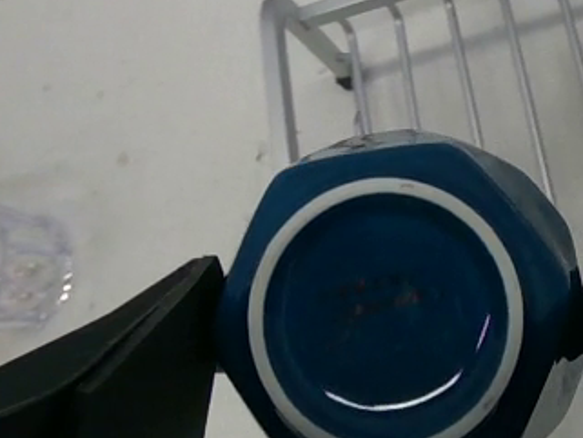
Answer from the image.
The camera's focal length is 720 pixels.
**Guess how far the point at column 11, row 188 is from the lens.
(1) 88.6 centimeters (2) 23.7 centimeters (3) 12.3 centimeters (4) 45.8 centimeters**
4

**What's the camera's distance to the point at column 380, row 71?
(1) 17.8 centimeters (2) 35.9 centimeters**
2

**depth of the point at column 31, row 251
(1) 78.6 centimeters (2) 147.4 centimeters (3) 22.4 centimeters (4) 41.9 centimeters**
4

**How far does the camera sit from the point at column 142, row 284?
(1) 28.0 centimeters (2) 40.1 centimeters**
2

